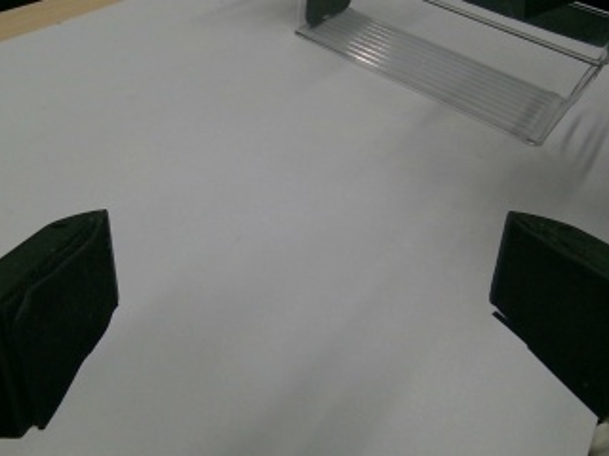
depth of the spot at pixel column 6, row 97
29.6 cm.

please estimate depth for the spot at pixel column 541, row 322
8.1 cm.

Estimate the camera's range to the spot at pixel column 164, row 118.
30.4 cm.

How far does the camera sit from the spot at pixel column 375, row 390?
19.9 cm.

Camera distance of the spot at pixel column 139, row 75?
33.6 cm.

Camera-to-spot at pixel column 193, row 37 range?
38.4 cm.

